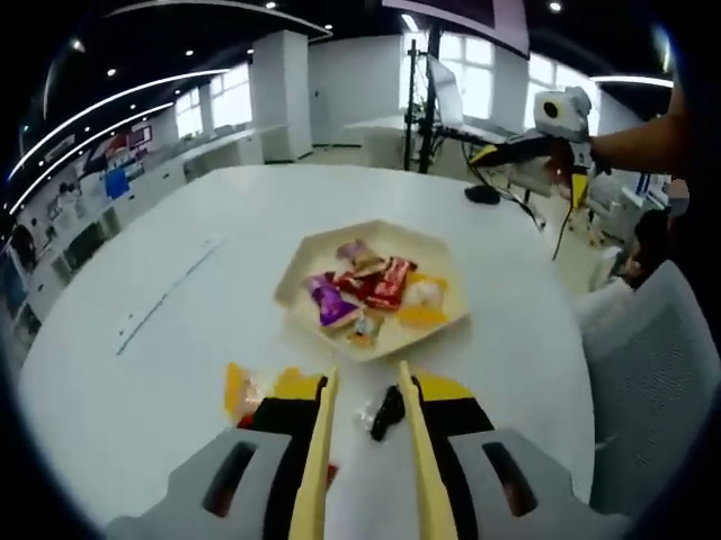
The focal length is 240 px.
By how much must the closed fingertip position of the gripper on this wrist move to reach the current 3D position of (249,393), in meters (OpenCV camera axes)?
(-0.096, 0.048, 0.037)

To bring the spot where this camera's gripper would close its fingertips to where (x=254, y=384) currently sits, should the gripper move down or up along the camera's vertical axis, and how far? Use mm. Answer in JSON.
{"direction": "down", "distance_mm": 43}

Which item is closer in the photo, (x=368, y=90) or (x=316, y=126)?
(x=368, y=90)

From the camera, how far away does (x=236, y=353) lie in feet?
0.679

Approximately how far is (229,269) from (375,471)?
31.7 cm

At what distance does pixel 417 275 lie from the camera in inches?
10.74

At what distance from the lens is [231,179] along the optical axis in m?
0.679

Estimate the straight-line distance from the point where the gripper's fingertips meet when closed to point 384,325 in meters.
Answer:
0.108

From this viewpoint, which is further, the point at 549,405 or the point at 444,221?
the point at 444,221

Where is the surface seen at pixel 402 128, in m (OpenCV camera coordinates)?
(0.285, -1.213, 1.710)

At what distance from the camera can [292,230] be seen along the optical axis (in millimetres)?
389

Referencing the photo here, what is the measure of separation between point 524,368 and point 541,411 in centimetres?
5.1

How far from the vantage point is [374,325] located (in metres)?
0.224

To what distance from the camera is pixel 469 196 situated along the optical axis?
1.622ft

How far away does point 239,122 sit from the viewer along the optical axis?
3.646 m

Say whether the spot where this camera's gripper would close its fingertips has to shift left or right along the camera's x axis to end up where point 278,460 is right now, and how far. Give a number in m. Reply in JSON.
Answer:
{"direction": "left", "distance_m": 0.022}

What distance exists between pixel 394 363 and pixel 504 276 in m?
0.206

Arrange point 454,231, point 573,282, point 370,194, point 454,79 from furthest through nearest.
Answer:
1. point 573,282
2. point 454,79
3. point 370,194
4. point 454,231

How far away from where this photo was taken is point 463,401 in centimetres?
7.5

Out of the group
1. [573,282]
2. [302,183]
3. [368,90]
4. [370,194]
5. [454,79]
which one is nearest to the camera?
[370,194]

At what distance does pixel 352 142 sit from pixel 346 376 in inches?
191.18

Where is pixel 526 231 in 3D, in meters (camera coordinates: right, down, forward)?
(0.320, -0.087, 0.401)

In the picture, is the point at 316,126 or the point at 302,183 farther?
the point at 316,126

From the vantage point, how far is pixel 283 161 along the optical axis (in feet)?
12.095

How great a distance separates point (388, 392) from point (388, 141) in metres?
2.146

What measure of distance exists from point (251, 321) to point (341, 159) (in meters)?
3.983

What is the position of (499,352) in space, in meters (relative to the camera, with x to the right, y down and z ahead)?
(0.134, 0.080, 0.208)
